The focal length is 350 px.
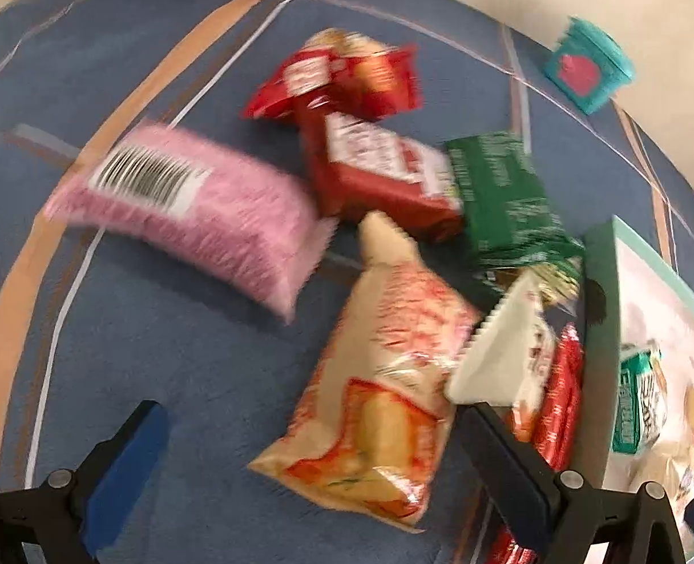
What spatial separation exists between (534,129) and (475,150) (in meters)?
0.111

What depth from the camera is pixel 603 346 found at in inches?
6.49

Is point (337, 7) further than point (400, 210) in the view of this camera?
Yes

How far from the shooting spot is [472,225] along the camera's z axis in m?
0.152

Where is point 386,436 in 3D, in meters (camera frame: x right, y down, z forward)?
(0.013, 0.047, 0.099)

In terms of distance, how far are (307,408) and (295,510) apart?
4.4 centimetres

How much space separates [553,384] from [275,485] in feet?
0.419

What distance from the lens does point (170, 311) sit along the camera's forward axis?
12.5cm

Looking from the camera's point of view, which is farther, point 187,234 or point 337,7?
point 337,7

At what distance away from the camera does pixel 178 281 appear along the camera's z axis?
0.129m

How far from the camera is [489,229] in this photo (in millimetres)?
150

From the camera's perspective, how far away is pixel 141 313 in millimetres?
121

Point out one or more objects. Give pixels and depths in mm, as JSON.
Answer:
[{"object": "beige swiss-roll packet", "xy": [377, 387], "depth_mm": 106}]

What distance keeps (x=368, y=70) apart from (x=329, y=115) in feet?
0.096

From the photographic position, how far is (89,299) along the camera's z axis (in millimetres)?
116

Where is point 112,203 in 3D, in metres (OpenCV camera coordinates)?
(-0.089, -0.032, 0.110)

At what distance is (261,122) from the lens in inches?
6.51

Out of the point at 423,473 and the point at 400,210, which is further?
the point at 400,210
